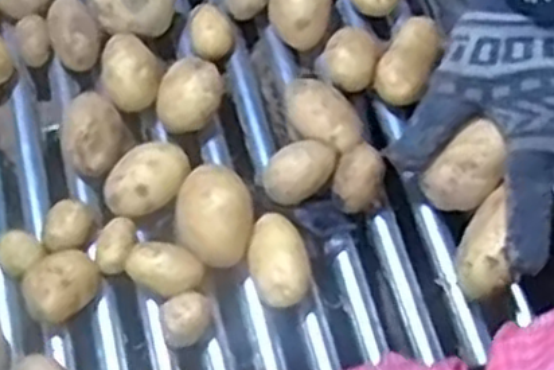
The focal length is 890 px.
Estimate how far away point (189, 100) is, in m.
0.570
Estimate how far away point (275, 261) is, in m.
0.524
